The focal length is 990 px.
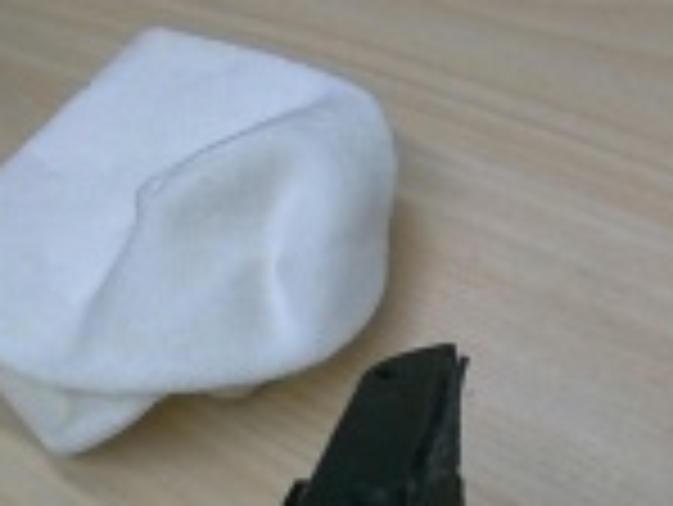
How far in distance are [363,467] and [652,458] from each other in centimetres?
8.5

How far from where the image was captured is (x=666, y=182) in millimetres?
182

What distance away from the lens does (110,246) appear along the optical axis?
0.664 feet

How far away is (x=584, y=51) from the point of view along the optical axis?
0.700ft

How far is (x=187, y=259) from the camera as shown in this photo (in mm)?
183

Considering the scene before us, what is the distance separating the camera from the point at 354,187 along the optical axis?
0.18 metres

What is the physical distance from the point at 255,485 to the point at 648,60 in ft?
0.39

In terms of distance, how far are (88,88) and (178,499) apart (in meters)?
0.10

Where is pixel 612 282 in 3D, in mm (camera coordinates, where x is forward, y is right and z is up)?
(170, 49, -5)

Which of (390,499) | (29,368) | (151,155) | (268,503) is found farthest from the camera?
(151,155)

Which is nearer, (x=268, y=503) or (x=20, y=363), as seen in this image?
(x=268, y=503)

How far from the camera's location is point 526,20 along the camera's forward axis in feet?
0.74

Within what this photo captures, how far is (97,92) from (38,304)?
5.4 centimetres

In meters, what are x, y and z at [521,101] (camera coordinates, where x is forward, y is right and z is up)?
(0.209, 0.040, 0.032)

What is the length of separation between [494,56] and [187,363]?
98mm

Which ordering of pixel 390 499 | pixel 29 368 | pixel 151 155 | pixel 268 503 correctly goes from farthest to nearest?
pixel 151 155
pixel 29 368
pixel 268 503
pixel 390 499

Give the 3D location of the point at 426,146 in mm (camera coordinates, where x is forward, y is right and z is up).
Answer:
(208, 19, 22)

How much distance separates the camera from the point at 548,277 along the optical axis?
0.17m

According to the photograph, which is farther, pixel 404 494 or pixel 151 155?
pixel 151 155

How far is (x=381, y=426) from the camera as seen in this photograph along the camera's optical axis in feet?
0.27

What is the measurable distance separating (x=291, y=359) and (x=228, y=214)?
0.03m

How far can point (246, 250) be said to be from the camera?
18.0 cm
